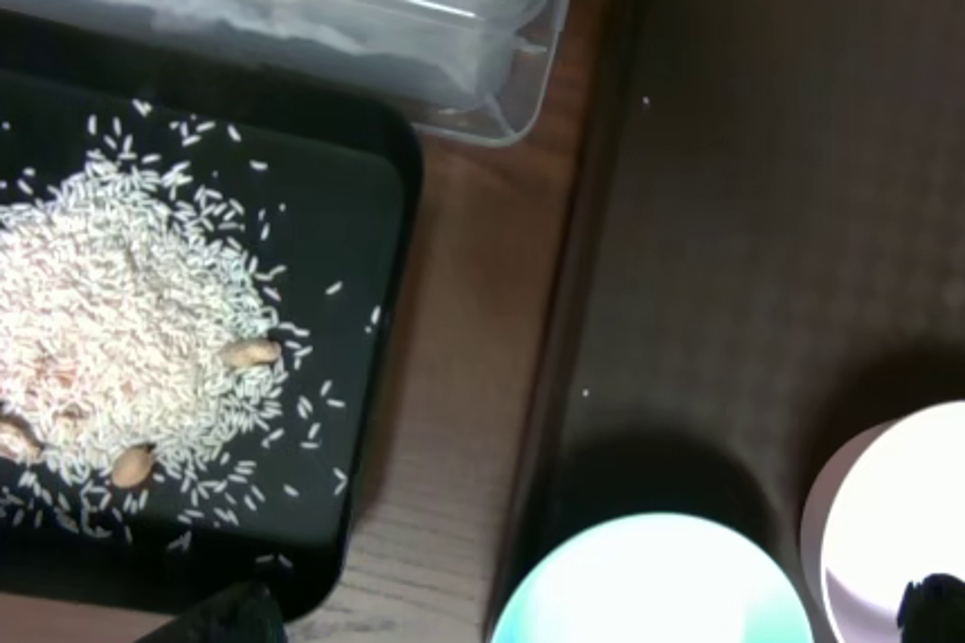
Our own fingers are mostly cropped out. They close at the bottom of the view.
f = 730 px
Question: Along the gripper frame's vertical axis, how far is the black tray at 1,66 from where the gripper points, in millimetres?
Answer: 52 mm up.

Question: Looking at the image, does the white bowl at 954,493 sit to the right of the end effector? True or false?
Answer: True.

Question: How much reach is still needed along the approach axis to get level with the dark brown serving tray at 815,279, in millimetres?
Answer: Approx. 230 mm.

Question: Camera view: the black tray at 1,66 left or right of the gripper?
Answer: Left.

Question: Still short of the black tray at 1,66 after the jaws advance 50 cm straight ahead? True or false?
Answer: False.

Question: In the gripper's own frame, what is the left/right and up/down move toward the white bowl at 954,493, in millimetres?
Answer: 158 mm to the right, 118 mm down.

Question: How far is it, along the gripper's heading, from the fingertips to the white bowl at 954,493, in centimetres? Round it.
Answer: Approx. 19 cm.

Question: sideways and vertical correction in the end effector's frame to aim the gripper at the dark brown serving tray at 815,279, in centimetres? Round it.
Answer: 10 cm to the right, 4 cm down.

